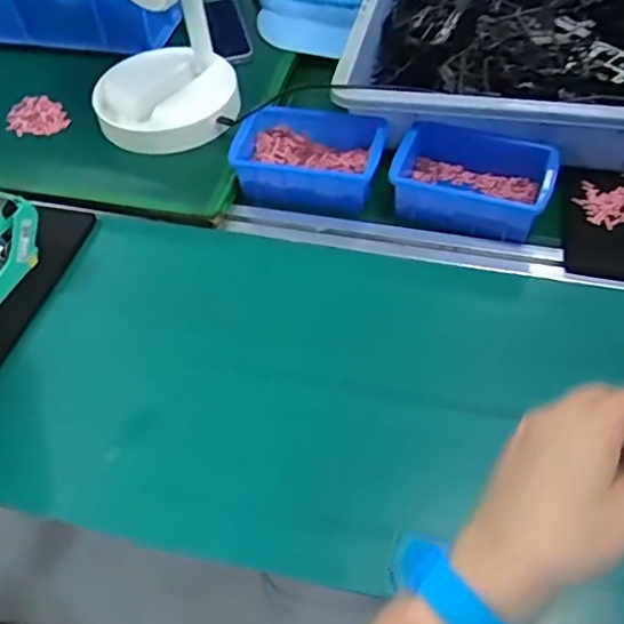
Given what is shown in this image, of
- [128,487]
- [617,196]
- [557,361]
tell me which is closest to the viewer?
[128,487]

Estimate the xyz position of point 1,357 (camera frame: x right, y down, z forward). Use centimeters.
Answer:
(-27.5, 4.0, 58.3)

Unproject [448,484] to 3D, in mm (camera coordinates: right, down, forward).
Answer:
(99, 125, 476)

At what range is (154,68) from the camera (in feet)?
2.459

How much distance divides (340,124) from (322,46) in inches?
6.20

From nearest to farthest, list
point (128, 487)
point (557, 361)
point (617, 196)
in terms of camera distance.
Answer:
1. point (128, 487)
2. point (557, 361)
3. point (617, 196)

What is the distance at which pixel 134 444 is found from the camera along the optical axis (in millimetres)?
509

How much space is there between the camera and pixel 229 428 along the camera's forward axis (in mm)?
522

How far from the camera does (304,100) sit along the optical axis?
2.172 ft

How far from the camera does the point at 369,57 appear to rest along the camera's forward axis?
29.07 inches

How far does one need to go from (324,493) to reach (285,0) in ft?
1.950

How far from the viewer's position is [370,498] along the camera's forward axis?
0.476 meters

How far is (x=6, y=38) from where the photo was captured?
841 millimetres

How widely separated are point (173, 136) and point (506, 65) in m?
0.342

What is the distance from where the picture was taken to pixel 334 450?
1.662 ft

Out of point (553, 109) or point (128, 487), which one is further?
point (553, 109)

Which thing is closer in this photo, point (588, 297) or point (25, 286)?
point (588, 297)

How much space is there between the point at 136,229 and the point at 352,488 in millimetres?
339

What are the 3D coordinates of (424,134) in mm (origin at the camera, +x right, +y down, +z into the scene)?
(109, -171, 635)

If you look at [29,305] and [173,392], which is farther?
[29,305]

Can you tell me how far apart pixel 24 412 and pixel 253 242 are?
0.253 metres

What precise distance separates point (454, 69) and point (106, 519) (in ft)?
1.678

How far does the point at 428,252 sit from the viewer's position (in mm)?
604
